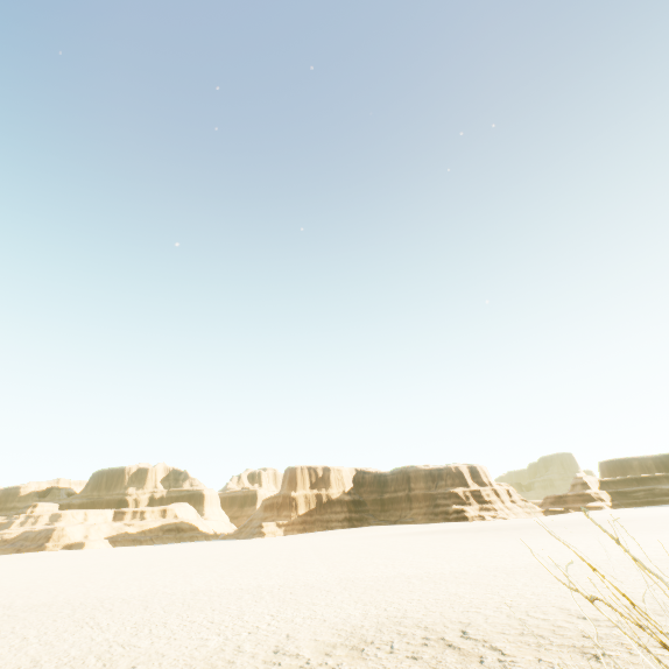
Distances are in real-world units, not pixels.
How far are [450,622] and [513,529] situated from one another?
111 ft

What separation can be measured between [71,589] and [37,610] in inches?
180

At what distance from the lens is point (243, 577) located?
11355 mm

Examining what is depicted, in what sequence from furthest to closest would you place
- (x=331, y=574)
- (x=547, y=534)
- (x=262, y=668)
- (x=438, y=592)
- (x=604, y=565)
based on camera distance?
(x=547, y=534) > (x=331, y=574) > (x=604, y=565) > (x=438, y=592) > (x=262, y=668)

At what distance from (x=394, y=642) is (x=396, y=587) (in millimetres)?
3964

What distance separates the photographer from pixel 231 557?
72.6ft

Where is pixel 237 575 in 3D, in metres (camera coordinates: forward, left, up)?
(12.14, 3.28, -8.21)

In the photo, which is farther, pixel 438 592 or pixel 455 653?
pixel 438 592

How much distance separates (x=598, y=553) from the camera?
1098 centimetres

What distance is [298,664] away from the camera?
3586mm

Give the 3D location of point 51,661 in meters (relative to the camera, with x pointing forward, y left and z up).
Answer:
(4.24, 3.37, -3.94)

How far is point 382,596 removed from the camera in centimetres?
678

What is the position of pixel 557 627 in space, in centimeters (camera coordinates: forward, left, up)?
(421, -254, -340)

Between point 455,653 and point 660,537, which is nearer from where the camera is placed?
point 455,653

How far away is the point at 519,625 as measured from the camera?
4.39 meters

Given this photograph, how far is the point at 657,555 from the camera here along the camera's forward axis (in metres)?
9.56

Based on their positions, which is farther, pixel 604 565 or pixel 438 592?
pixel 604 565

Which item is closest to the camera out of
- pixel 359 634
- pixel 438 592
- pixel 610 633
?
pixel 610 633

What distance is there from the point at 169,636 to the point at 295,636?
1873mm

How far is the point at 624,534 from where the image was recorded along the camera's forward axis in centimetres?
1750

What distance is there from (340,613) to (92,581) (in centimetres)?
1353

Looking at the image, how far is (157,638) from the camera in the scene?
4948 millimetres

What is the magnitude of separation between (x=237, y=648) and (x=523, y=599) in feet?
14.3
